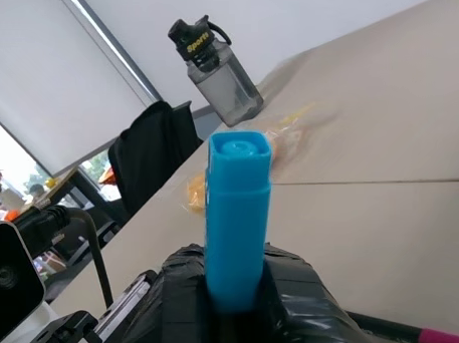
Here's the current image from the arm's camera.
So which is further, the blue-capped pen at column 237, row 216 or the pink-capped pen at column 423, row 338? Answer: the pink-capped pen
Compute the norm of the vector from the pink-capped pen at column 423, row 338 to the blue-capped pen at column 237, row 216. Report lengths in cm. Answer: That's roughly 19.4 centimeters.
